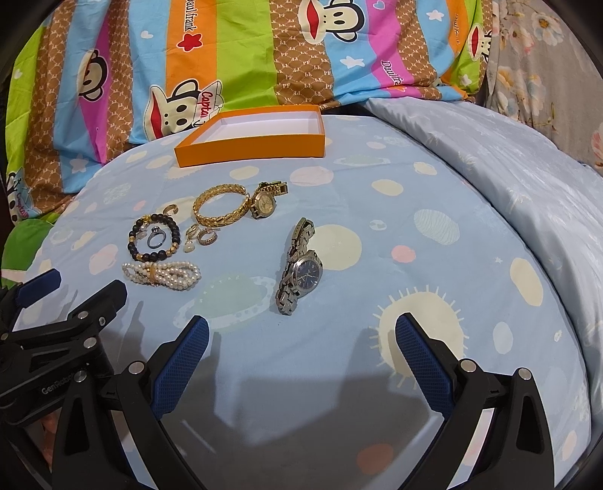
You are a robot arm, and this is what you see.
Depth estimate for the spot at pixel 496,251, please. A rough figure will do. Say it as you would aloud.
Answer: one hundred sixty-five millimetres
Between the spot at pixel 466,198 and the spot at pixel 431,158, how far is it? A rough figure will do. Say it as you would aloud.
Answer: one hundred seven millimetres
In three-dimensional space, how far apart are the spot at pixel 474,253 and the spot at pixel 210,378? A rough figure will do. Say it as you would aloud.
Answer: two hundred twenty-one millimetres
